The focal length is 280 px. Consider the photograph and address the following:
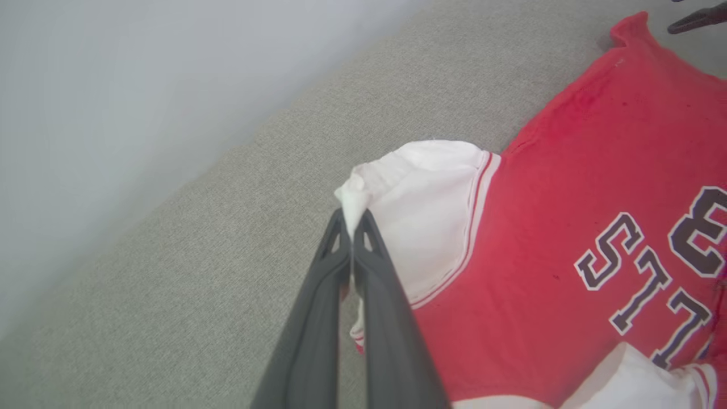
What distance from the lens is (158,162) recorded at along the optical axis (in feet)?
1.394

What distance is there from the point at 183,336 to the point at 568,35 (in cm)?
49.6

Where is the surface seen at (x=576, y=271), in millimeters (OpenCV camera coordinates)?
(154, 55, 196)

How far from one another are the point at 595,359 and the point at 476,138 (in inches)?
7.45

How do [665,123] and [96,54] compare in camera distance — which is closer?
[665,123]

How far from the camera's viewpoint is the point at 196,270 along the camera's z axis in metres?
0.245

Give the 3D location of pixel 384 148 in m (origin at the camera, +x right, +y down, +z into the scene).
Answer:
(0.021, -0.046, 0.272)

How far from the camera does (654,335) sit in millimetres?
175

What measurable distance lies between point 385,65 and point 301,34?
20.8 centimetres

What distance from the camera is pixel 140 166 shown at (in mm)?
411

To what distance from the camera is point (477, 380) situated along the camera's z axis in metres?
0.175

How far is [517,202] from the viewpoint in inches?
8.86

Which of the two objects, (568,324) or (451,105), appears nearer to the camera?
(568,324)

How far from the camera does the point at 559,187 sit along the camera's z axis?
225 millimetres

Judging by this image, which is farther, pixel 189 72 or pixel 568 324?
pixel 189 72

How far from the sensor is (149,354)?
0.214m

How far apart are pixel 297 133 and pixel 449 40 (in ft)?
0.730

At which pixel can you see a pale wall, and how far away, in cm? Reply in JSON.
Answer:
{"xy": [114, 85], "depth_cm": 33.2}
